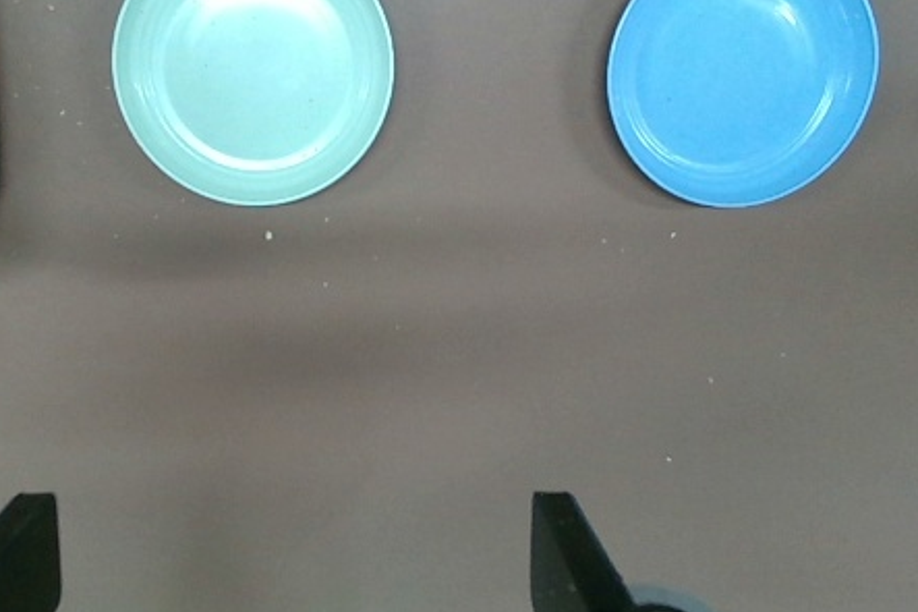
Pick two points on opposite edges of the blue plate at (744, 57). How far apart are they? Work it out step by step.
Actual size ≈ 19.0 cm
Edge pixels: (610, 68), (877, 68)
Size in the image = 877 - 610 = 267 px
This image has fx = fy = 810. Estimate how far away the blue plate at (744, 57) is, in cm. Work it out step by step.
Depth = focal length · actual size / size in the image = 810 · 19.0 / 267 = 57.6 cm
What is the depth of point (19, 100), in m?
0.591
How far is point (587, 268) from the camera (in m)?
0.625
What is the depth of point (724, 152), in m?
0.597
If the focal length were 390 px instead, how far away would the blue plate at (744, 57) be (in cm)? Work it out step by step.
Depth = focal length · actual size / size in the image = 390 · 19.0 / 267 = 27.8 cm
